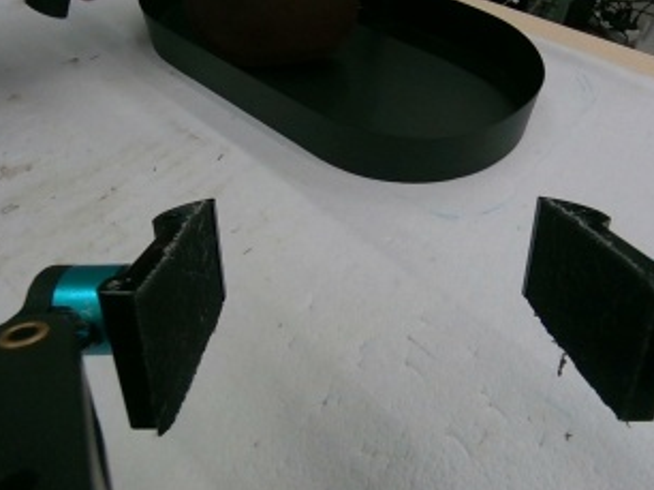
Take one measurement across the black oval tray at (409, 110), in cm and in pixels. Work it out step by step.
Physical span ≈ 19.9 cm
Opposite edges: (210, 89), (539, 89)
Span in pixels = 539 - 210 = 329 px
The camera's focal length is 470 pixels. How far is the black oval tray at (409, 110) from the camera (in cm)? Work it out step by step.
Depth = focal length × physical span / span in pixels = 470 × 19.9 / 329 = 28.4 cm
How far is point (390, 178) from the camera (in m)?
0.243
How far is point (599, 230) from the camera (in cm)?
8.9
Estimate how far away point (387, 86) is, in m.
0.300
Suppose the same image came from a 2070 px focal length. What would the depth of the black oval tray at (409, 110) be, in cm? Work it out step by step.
Depth = focal length × physical span / span in pixels = 2070 × 19.9 / 329 = 125.2 cm
